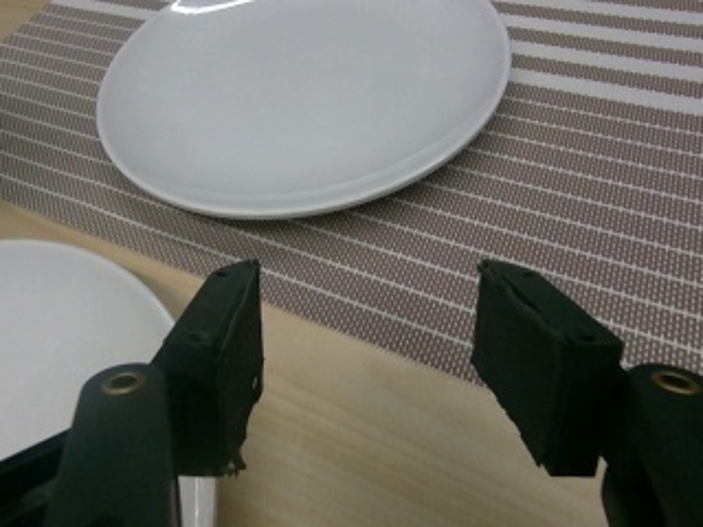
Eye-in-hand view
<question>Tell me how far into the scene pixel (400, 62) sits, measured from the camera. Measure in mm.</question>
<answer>Roughly 246 mm.</answer>
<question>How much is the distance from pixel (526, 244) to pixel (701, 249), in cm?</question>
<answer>Around 6.1 cm, point to point.</answer>
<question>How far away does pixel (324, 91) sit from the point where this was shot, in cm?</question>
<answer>About 24.1 cm from the camera.</answer>
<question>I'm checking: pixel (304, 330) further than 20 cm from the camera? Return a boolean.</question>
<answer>false</answer>
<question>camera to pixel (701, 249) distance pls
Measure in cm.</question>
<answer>Pixel (701, 249) sits about 17.8 cm away.</answer>
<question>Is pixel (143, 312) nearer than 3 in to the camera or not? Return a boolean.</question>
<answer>false</answer>
